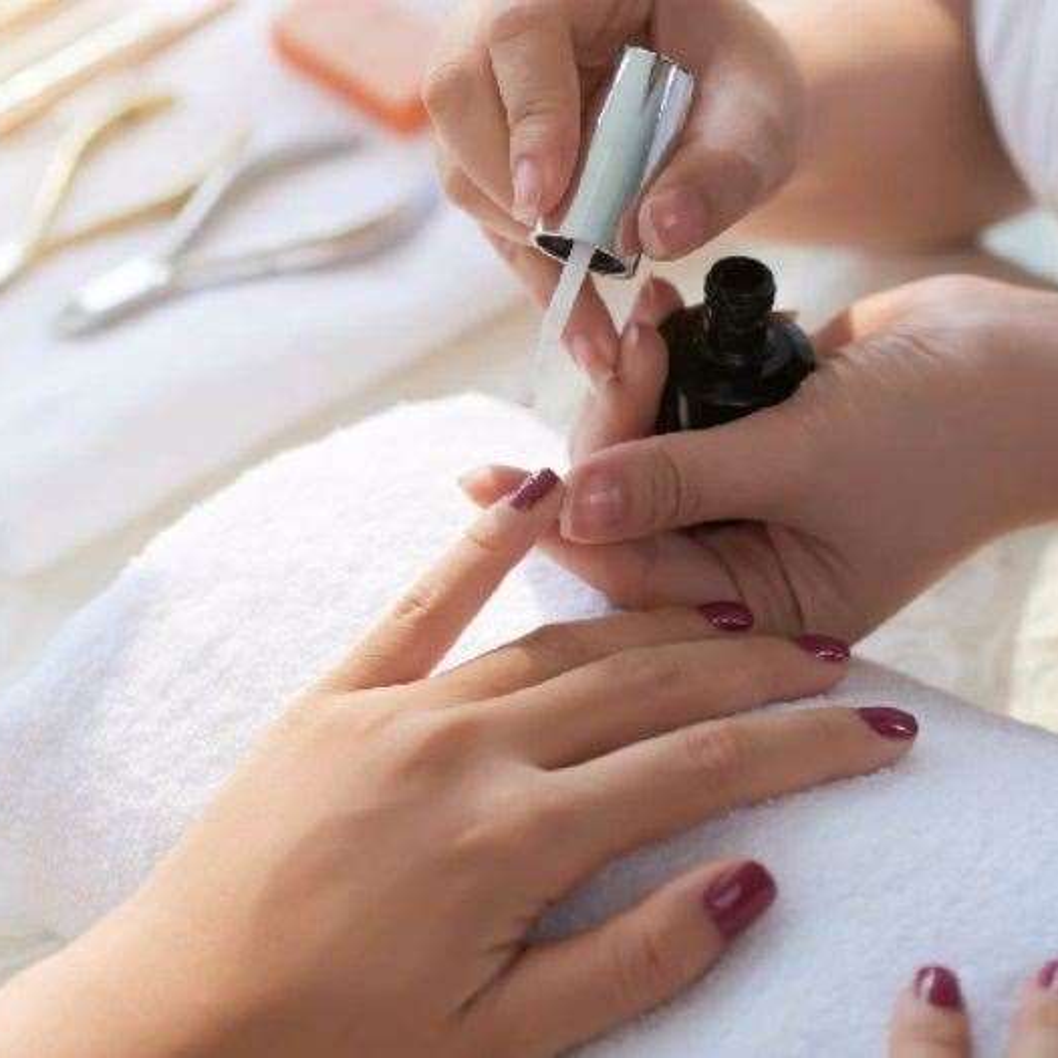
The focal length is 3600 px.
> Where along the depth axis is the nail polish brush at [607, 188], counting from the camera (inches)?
About 28.1 inches.
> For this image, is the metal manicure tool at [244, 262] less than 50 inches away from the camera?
Yes.
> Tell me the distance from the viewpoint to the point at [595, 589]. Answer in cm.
About 74.8 centimetres.
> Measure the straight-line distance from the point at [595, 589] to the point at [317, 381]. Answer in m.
About 0.186 metres.
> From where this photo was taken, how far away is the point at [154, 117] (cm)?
About 99.2 centimetres.
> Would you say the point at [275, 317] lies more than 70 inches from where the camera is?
No.
